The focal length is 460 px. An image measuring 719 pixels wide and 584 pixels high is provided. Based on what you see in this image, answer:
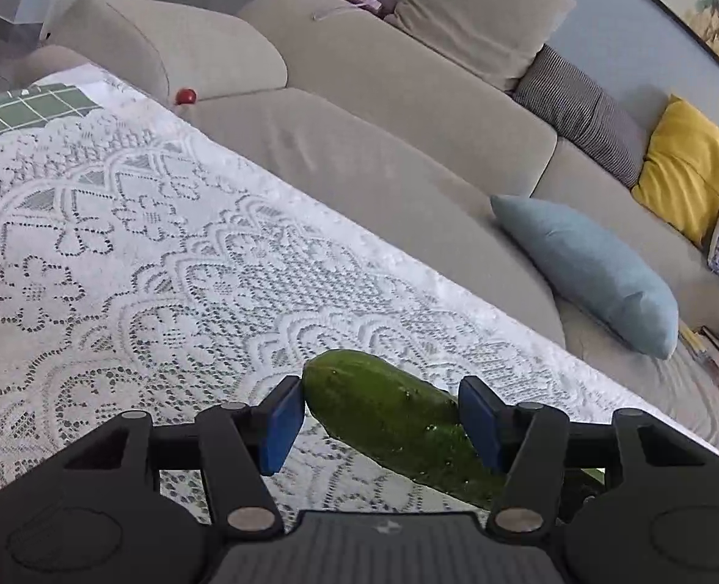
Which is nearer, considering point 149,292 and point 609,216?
point 149,292

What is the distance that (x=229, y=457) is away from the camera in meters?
0.081

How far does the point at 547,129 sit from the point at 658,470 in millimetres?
1340

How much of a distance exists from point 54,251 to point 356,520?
29.3 centimetres

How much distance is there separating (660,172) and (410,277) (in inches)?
46.23

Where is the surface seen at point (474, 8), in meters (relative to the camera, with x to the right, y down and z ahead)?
(0.323, -0.819, 1.099)

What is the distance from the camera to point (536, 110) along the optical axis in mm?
1199

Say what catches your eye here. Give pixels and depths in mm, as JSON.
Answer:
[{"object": "cucumber", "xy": [391, 415], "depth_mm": 145}, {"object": "beige sofa", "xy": [385, 116], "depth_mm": 1160}]

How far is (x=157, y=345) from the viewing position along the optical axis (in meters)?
0.254

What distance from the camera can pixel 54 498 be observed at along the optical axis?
0.058m

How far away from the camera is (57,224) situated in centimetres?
27.7

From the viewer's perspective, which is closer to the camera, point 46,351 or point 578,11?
point 46,351

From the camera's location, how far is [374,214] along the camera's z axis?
2.021 ft

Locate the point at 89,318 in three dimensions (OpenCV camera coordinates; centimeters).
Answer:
(-16.2, 1.7, 23.9)

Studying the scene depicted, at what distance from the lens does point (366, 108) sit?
45.54 inches

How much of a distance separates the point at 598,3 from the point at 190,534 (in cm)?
162.0

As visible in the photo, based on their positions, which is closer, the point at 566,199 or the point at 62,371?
the point at 62,371

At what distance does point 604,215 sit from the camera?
1213 mm
